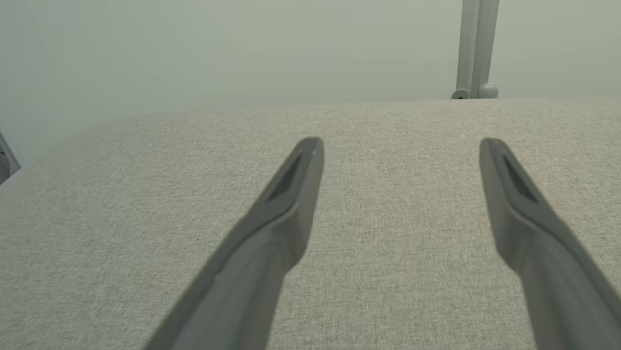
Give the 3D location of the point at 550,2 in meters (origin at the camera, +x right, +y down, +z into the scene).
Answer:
(0.434, -0.313, 0.617)

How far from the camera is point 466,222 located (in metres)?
0.280

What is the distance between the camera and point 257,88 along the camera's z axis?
2.616 ft

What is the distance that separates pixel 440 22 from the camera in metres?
0.662

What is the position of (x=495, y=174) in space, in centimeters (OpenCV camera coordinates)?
(4.2, 0.0, 8.4)

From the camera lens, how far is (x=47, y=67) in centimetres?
83.2

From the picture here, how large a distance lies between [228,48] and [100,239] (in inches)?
20.09

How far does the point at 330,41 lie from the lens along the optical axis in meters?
0.717

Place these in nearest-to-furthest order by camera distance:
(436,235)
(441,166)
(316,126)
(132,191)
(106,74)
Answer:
1. (436,235)
2. (441,166)
3. (132,191)
4. (316,126)
5. (106,74)

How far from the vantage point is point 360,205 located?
312 mm

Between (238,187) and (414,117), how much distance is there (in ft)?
0.654

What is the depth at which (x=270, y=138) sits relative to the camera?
0.415 m

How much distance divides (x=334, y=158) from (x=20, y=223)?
26.4cm

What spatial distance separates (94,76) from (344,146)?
653mm

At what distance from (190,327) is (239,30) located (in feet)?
2.398

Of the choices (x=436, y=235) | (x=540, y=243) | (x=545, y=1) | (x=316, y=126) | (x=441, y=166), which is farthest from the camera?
(x=545, y=1)

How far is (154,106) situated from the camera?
0.852 m

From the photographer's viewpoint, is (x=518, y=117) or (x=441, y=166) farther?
(x=518, y=117)

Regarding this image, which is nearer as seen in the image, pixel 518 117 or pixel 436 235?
pixel 436 235

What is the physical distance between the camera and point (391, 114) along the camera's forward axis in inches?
16.89

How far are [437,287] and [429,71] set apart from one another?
1.874 ft

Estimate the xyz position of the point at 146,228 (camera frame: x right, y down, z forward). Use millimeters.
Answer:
(-121, 39, 332)

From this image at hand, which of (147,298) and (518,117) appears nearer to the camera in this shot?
(147,298)
